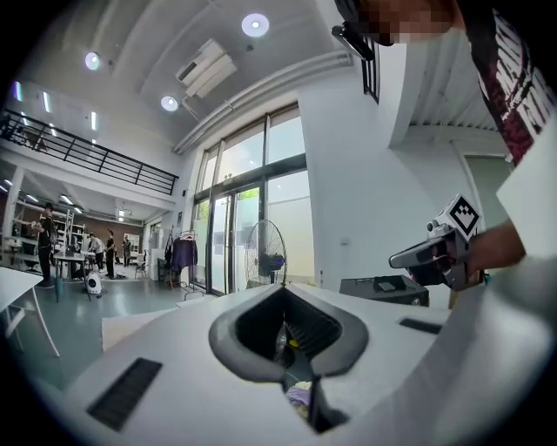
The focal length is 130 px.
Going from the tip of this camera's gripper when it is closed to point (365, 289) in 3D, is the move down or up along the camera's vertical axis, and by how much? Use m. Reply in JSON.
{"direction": "down", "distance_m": 0.441}

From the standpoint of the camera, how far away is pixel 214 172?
3291mm

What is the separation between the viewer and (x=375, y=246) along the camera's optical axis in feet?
4.154

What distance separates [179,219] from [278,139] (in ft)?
11.401

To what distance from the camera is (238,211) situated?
272.2 cm

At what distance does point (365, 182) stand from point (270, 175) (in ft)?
5.437

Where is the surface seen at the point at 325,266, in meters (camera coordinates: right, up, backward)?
(0.544, -0.552, -1.474)

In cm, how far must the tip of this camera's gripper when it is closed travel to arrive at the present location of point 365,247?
155.3

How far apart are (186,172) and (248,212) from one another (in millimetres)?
3114

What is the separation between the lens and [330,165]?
1.651 meters

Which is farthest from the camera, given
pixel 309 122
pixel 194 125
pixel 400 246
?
pixel 194 125

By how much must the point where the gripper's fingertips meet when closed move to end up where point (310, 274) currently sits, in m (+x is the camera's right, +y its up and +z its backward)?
(0.435, -0.746, -1.726)

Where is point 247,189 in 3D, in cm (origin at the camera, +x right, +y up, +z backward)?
(-69.0, 66.2, -270.1)

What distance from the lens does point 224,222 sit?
2.806 m

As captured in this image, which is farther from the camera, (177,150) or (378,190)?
(177,150)

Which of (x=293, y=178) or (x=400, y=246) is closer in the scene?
(x=400, y=246)

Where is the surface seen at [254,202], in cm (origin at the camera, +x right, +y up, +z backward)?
(-50.6, 35.9, -255.6)

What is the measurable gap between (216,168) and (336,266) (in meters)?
3.677

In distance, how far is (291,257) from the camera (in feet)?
6.630

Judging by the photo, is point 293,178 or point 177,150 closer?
point 293,178

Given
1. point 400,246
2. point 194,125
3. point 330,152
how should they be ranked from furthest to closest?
point 194,125, point 330,152, point 400,246

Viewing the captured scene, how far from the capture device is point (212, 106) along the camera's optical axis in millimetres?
3156

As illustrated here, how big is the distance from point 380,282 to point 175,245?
145.18 inches

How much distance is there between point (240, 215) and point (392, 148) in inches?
110.84

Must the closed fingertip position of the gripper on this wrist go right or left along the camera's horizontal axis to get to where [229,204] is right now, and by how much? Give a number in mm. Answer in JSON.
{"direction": "left", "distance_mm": 1142}

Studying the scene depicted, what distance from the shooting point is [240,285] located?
7.817 feet

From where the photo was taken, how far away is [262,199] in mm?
2416
